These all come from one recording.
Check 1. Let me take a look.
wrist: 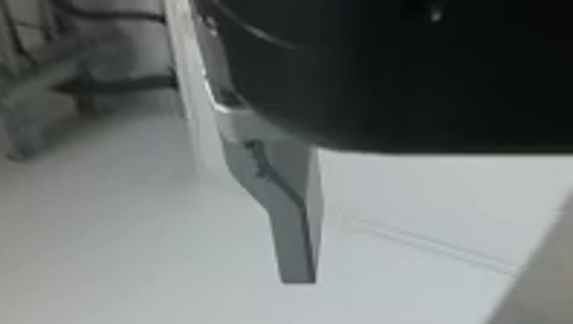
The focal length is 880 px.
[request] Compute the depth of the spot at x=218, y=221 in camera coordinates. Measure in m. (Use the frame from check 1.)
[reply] 1.77
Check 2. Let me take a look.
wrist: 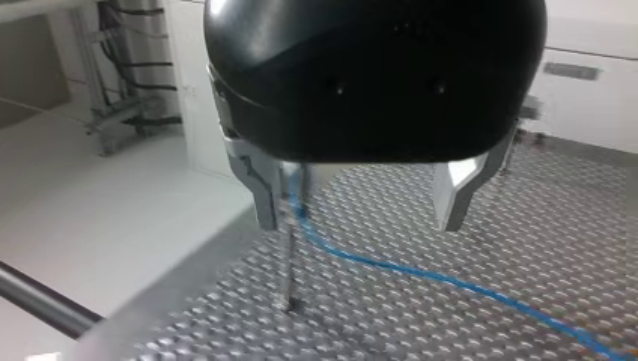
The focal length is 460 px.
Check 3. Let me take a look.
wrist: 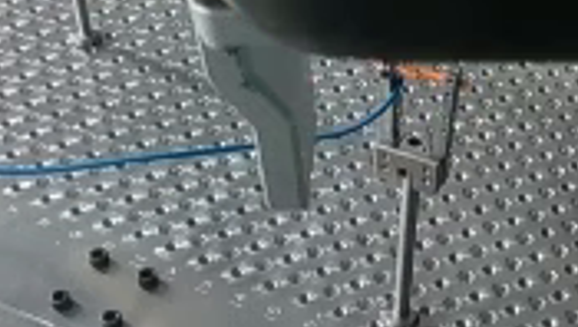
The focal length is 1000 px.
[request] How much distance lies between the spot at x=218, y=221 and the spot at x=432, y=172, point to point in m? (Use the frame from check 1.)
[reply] 0.46
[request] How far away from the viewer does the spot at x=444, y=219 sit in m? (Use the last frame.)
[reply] 0.56
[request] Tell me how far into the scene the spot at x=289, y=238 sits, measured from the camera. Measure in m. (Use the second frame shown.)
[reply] 0.38
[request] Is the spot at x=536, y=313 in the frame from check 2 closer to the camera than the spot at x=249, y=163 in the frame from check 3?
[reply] Yes.
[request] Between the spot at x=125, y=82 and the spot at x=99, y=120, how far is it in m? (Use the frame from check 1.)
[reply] 0.12
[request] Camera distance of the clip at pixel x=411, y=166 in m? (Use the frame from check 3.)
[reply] 0.43
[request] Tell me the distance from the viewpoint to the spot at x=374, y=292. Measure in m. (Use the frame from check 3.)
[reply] 0.52
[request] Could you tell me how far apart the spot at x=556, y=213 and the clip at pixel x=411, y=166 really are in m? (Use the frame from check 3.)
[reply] 0.17
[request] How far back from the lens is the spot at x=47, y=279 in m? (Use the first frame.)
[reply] 1.66
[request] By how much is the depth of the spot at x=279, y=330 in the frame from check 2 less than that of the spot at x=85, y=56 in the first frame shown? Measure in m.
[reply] 1.71
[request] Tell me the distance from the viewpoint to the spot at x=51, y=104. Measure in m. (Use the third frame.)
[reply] 0.64
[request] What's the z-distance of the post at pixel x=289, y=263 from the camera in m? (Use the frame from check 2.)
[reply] 0.40
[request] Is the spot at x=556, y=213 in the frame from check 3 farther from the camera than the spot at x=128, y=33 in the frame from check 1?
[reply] No.
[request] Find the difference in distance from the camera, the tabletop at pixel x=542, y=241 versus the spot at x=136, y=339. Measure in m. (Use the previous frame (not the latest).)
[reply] 0.12
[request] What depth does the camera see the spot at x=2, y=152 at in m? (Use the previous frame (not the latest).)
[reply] 2.08
